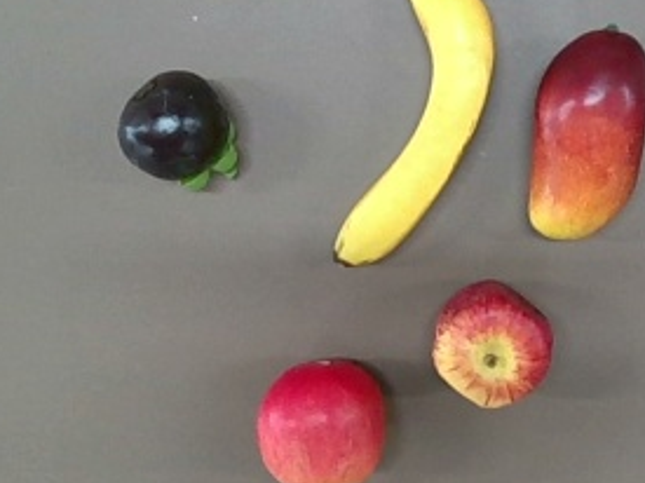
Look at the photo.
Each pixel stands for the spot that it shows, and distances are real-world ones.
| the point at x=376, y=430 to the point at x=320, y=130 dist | 18.2 cm |
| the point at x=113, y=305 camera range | 59.8 cm |
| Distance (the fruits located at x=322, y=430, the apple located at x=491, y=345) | 10.8 cm |
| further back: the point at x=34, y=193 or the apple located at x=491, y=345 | the point at x=34, y=193 |
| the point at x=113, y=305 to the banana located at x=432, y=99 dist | 24.3 cm |
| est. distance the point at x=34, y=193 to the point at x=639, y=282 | 37.8 cm |
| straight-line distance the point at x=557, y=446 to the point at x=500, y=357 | 10.8 cm |
